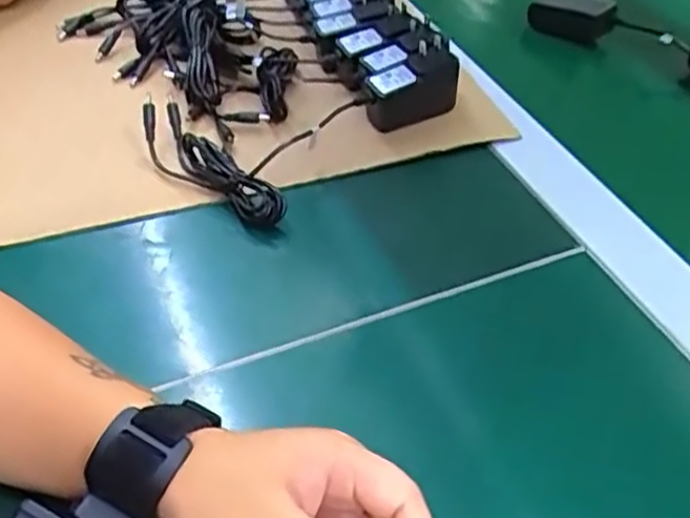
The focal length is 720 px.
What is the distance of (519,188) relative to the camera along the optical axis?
1.680ft

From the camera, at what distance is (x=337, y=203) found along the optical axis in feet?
1.577

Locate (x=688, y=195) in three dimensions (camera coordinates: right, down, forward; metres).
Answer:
(0.368, -0.068, 0.773)

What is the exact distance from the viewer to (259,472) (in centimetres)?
27.5

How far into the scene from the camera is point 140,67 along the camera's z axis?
581mm

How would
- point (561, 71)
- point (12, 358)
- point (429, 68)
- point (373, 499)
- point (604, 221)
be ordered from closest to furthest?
1. point (373, 499)
2. point (12, 358)
3. point (604, 221)
4. point (429, 68)
5. point (561, 71)

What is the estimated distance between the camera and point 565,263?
1.459 feet

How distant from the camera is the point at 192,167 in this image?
0.500 metres

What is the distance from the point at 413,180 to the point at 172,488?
0.297m

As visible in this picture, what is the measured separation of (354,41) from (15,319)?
341 mm

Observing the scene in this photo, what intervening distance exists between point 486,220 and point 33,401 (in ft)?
1.004

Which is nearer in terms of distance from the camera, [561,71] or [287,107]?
[287,107]

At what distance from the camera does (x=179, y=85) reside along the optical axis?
58.2 centimetres

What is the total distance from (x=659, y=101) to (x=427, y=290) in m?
0.366

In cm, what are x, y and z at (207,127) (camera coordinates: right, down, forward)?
(-10.3, -9.8, 54.2)

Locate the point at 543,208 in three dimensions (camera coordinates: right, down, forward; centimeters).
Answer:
(13.7, -3.5, 49.8)

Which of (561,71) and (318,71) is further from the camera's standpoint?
(561,71)

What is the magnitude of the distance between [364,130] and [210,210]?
129mm

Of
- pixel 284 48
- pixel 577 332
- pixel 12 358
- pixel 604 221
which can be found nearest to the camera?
pixel 12 358

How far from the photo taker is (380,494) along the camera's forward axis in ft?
0.905

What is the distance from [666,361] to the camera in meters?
0.397

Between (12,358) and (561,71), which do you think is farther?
(561,71)

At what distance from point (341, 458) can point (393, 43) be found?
355 millimetres
